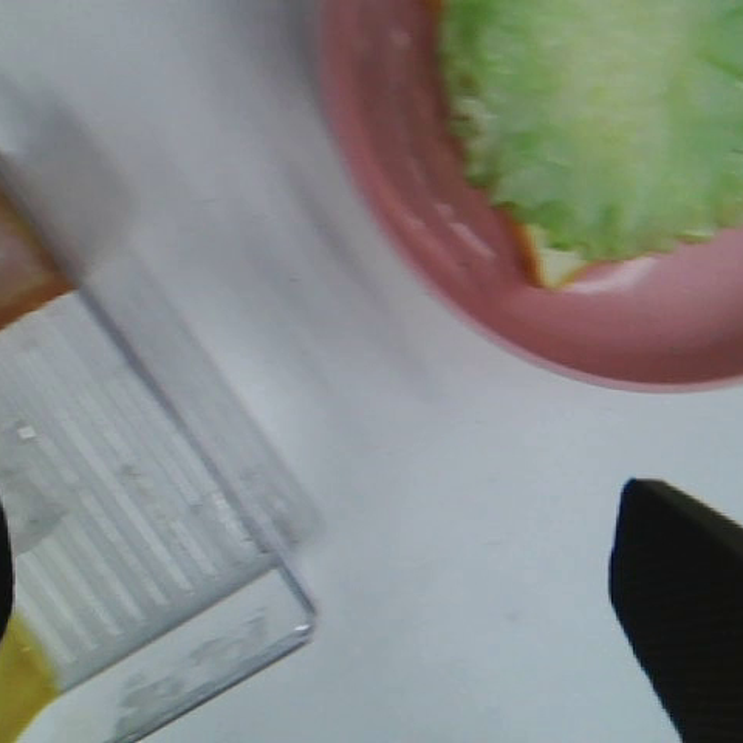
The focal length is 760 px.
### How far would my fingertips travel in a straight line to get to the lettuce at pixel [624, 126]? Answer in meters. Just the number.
0.185

